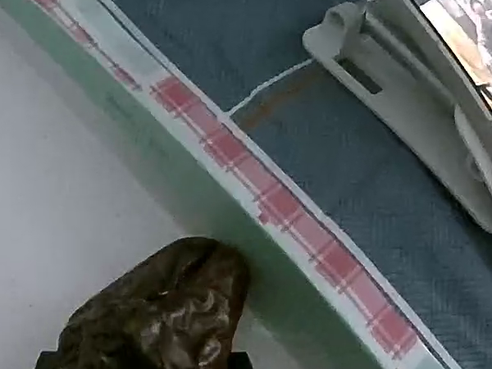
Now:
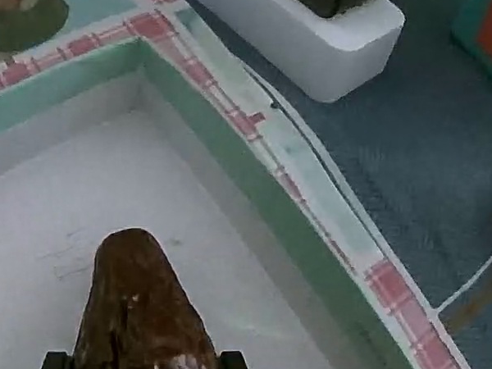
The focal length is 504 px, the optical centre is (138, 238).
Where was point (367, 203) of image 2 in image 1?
[157, 40]
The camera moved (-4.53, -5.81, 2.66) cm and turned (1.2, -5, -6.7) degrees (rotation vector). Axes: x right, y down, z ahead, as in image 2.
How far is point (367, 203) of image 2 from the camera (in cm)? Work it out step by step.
In image 1: (157, 40)
Lens distortion: too large to triangulate
Depth by eye ≈ 15.7 cm
